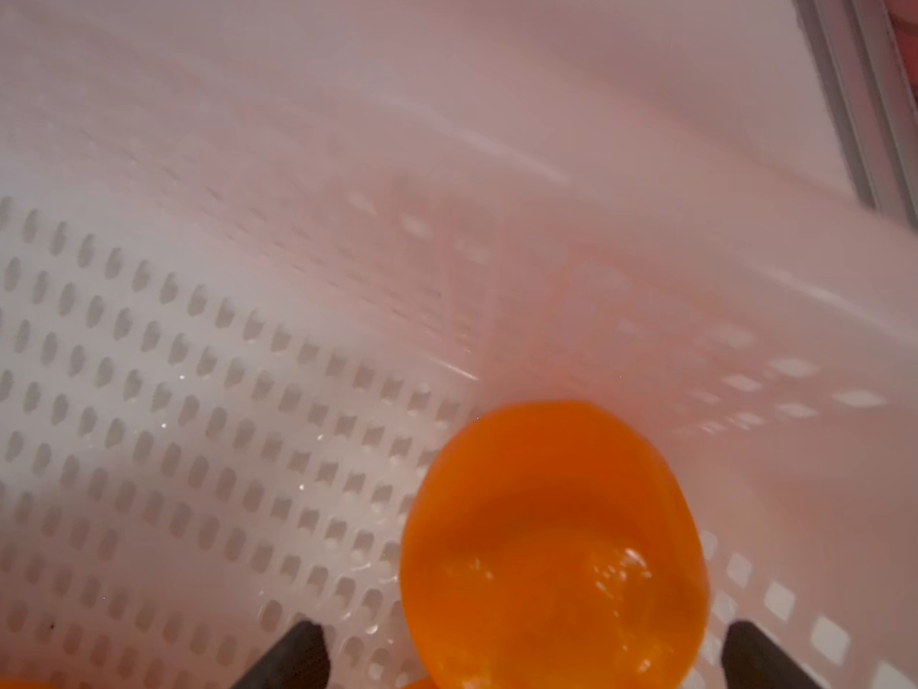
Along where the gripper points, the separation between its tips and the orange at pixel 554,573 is 12 millimeters.
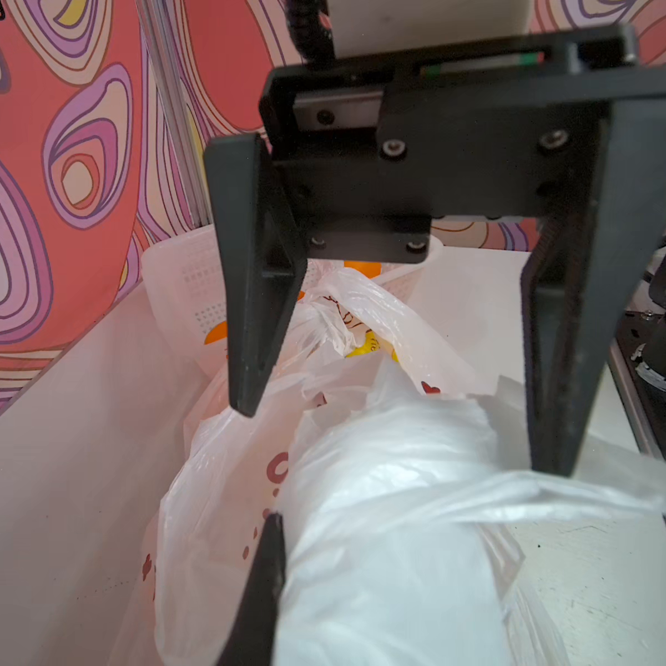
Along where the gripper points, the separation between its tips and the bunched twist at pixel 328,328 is 207 millimeters.
